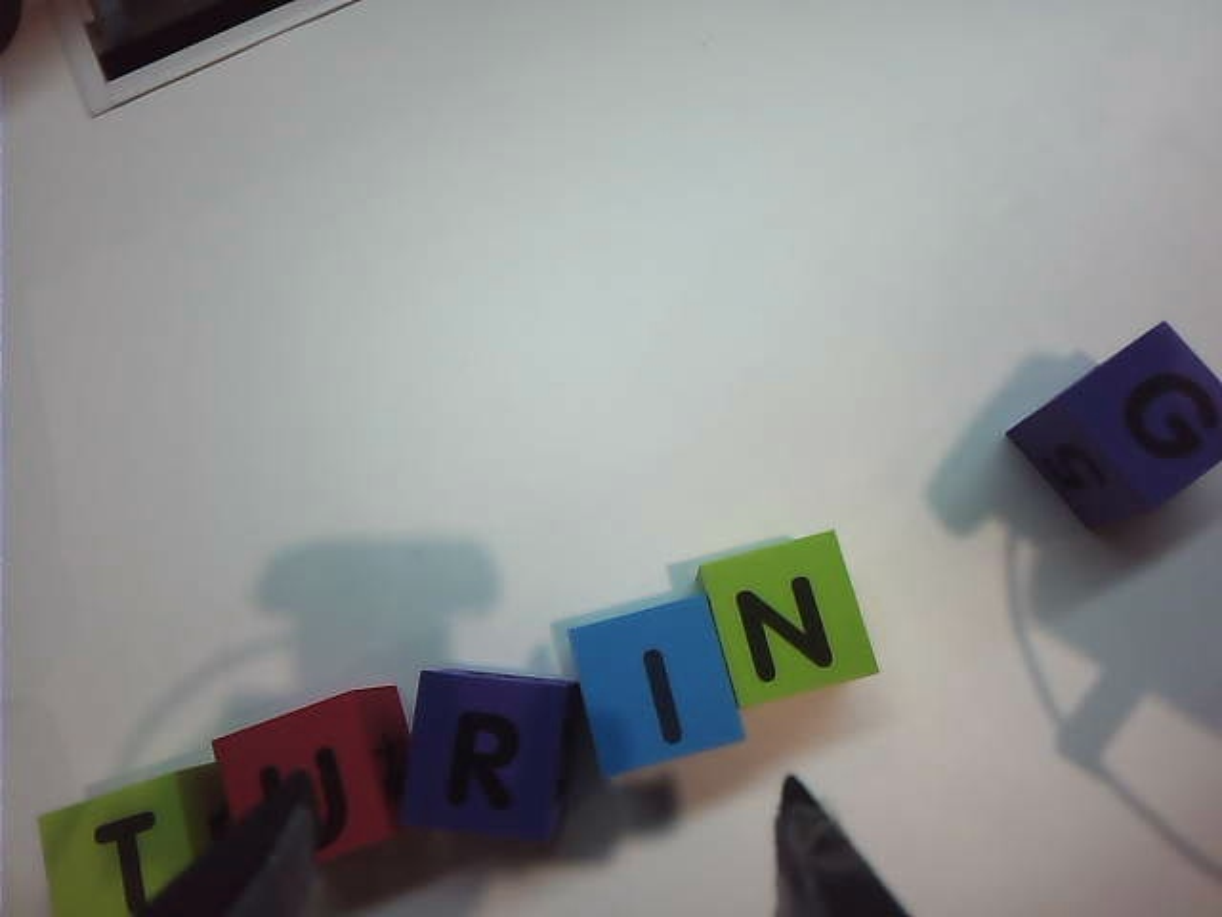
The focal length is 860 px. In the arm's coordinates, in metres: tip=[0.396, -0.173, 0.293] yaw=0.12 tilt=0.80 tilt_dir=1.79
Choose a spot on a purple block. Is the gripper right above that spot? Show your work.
Purple block: pixel (1131, 434)
Spot straight below the gripper: (657, 751)
Offset right in the picture: about 0.163 m
Offset up in the picture: about 0.109 m
Picture right, in the arm's axes = (cos(yaw), sin(yaw)) = (cos(0.12), sin(0.12)) = (0.993, 0.120)
Picture up, in the arm's axes = (-sin(yaw), cos(yaw)) = (-0.120, 0.993)
Move = offset right * picture right + offset up * picture up = 0.163 * (0.993, 0.120) + 0.109 * (-0.120, 0.993) = (0.149, 0.128) m
Target = tip + move = (0.396, -0.173) + (0.149, 0.128) = (0.545, -0.045) m
Distance to move = sqrt(0.149^2 + 0.128^2) = 0.196 m
Lined up (within 0.02 m)? 0.196 >= 0.02, so no
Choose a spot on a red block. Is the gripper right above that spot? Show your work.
Red block: pixel (346, 740)
Spot straight below the gripper: (657, 751)
Offset right in the picture: about -0.095 m
Offset up in the picture: about 0.002 m
Picture right, in the arm's axes = (cos(yaw), sin(yaw)) = (cos(0.12), sin(0.12)) = (0.993, 0.120)
Picture up, in the arm's axes = (-sin(yaw), cos(yaw)) = (-0.120, 0.993)
Move = offset right * picture right + offset up * picture up = -0.095 * (0.993, 0.120) + 0.002 * (-0.120, 0.993) = (-0.095, -0.009) m
Target = tip + move = (0.396, -0.173) + (-0.095, -0.009) = (0.301, -0.182) m
Distance to move = sqrt((-0.095)^2 + (-0.009)^2) = 0.095 m
Lined up (within 0.02 m)? 0.095 >= 0.02, so no
